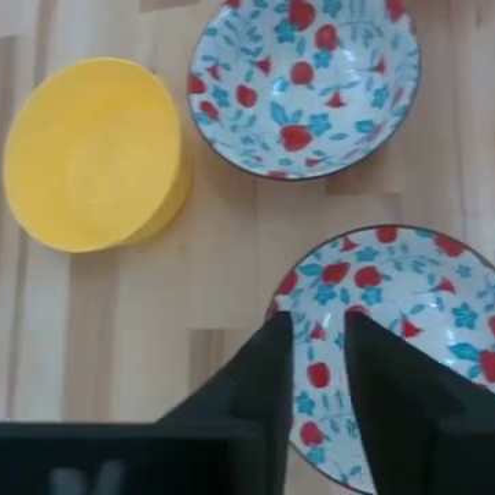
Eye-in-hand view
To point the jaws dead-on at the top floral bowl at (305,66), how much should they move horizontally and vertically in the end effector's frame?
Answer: right by 0.3 in, then up by 2.6 in
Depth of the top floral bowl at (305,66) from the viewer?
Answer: 10.8 in
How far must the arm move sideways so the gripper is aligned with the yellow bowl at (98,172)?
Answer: left by 5.3 in
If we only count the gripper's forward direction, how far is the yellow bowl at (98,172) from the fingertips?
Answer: 8.3 in
